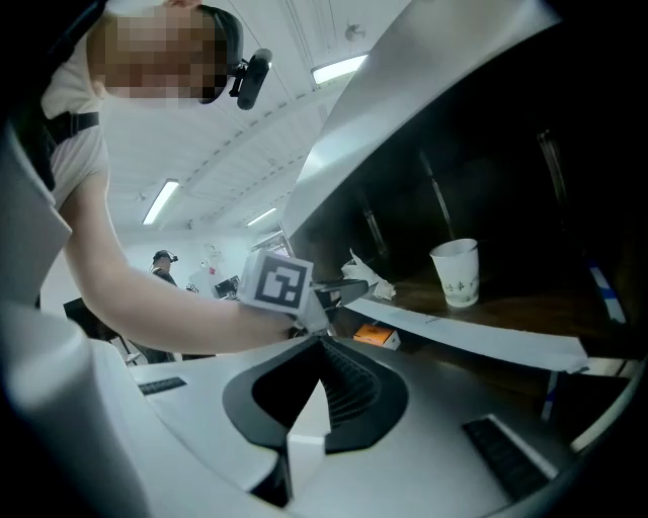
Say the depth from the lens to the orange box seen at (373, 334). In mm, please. 515
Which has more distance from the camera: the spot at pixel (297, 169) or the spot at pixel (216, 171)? spot at pixel (297, 169)
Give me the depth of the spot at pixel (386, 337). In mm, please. 470
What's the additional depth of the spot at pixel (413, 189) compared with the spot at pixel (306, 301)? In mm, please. 273
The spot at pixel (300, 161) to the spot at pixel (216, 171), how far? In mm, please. 1738
